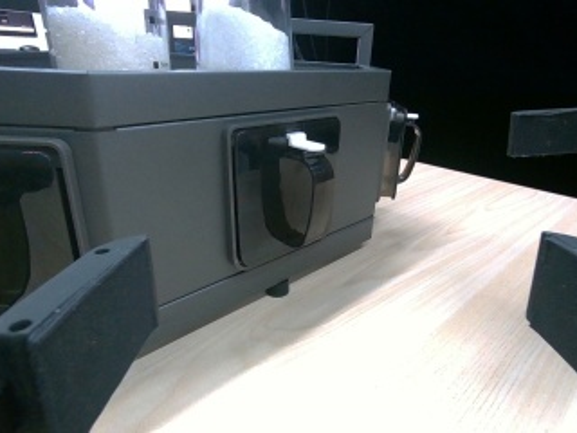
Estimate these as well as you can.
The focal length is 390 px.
[request] What's the camera's distance to the black latch at (293,184)? Roughly is fine. Write numbers in words.
[reply] twenty-three centimetres
[request] how much further back is the spot at (283,85) compared to the spot at (568,262)
Roughly is fine. Write numbers in words.
[reply] thirteen centimetres
[request] Tell which is farther away: the spot at (487,267) or the spot at (80,166).
[reply] the spot at (487,267)
[request] The spot at (54,231) and the spot at (110,35): which of them is farther from the lens?
[reply] the spot at (110,35)
[request] how far apart the black latch at (293,184) and the spot at (457,253)
Roughly is fine. Write numbers in words.
[reply] eighteen centimetres
[request] Work out how far the spot at (457,253) is from the camera's viewpoint. Roughly is fine. Write numbers in words.
[reply] thirty-three centimetres
[request] Measure the straight-line distance from the spot at (487,267) to the spot at (80,166). Roughly is fine. Write numbers in words.
[reply] twenty-nine centimetres
